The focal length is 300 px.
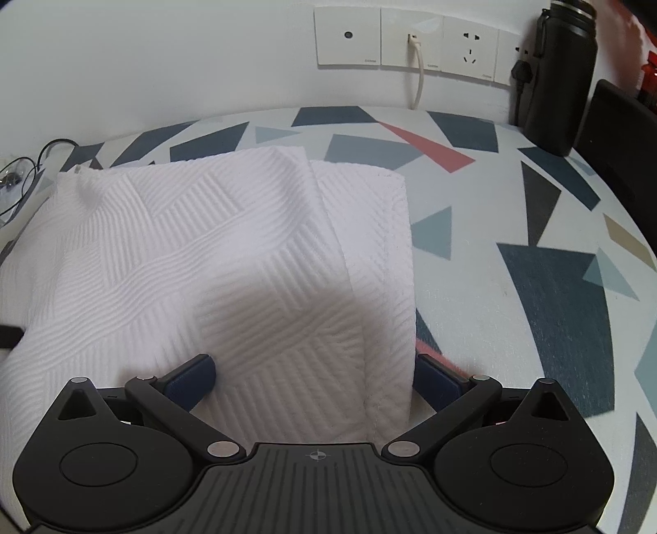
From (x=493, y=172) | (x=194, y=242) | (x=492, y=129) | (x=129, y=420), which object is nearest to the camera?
(x=129, y=420)

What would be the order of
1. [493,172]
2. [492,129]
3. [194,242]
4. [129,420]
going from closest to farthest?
[129,420], [194,242], [493,172], [492,129]

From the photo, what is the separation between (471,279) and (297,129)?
0.906 feet

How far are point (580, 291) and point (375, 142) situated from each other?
259 millimetres

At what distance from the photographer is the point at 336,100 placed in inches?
15.59

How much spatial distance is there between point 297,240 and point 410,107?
13.56 inches

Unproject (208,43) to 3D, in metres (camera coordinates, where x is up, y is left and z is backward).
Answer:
(0.345, 0.156, -0.323)

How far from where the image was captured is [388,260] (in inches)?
7.28

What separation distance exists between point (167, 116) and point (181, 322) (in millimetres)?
423

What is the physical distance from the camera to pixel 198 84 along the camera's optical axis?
37.5 cm

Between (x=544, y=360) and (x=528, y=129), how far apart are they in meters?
0.36

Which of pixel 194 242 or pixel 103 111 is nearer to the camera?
pixel 194 242

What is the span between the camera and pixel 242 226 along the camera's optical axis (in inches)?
7.91

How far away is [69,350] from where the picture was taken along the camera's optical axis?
0.514ft

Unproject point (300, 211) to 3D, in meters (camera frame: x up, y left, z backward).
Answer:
(0.046, 0.011, -0.195)

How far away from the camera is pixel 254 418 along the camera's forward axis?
13.7cm

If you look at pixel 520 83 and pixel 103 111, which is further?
pixel 103 111

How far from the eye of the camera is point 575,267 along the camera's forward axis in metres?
0.20

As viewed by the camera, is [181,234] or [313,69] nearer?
[181,234]

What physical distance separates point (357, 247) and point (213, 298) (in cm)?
9.3

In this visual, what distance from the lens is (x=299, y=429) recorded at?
0.13m

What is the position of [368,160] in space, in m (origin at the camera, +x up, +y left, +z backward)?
(0.124, -0.053, -0.293)

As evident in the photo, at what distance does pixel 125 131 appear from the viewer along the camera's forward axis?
0.43 metres
